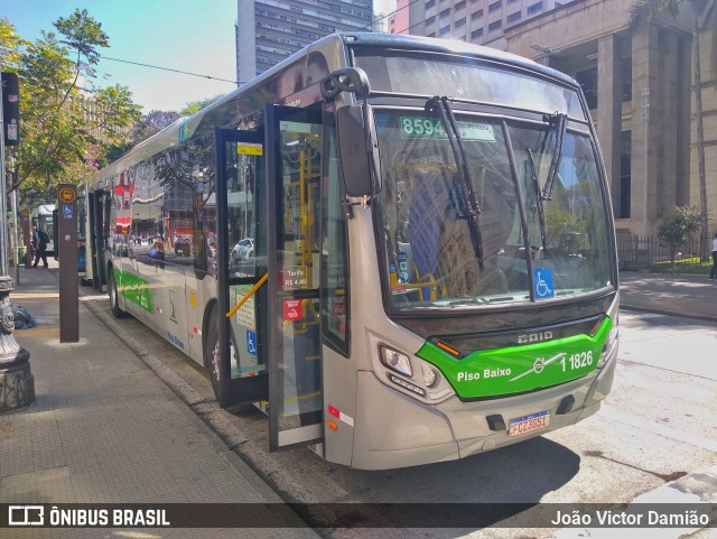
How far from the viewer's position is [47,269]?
25062 mm

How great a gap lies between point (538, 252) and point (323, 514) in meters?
2.32

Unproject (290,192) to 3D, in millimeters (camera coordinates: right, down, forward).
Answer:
(-489, -557, 4070)

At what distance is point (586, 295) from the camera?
165 inches

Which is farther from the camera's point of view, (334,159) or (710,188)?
(710,188)

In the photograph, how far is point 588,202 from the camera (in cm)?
448

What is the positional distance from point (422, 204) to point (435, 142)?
0.41 metres

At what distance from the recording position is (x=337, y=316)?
3.69 metres

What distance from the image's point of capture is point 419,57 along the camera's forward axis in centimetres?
387

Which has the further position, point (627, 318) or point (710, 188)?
point (710, 188)

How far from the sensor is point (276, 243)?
3.84 m

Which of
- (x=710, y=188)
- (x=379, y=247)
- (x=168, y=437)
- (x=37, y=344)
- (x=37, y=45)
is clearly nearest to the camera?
(x=379, y=247)

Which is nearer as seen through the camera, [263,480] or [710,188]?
[263,480]

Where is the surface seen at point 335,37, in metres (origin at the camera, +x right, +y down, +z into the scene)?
(-0.15, -1.53, 3.72)

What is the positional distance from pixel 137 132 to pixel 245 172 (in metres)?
39.6

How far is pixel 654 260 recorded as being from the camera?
86.0ft

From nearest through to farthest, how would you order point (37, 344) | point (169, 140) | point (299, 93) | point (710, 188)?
1. point (299, 93)
2. point (169, 140)
3. point (37, 344)
4. point (710, 188)

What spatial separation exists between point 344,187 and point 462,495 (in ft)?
7.73

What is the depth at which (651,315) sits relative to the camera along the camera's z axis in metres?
12.6

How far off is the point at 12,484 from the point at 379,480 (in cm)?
270

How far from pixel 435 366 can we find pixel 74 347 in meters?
7.28

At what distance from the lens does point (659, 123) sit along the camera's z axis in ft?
106

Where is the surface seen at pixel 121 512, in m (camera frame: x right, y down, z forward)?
(-1.59, 1.63, 3.78)
